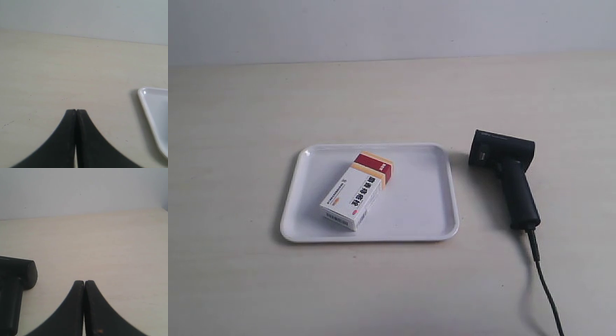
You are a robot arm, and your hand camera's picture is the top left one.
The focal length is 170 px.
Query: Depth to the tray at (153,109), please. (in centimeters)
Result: 39.6 centimeters.
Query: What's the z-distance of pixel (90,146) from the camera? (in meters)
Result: 0.075 meters.
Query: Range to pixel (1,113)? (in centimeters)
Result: 33.2 centimeters.
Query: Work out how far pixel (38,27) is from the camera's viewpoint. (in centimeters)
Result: 64.6 centimeters.
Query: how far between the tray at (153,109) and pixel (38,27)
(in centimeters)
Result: 49.5 centimeters.
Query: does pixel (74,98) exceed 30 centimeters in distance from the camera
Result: Yes.
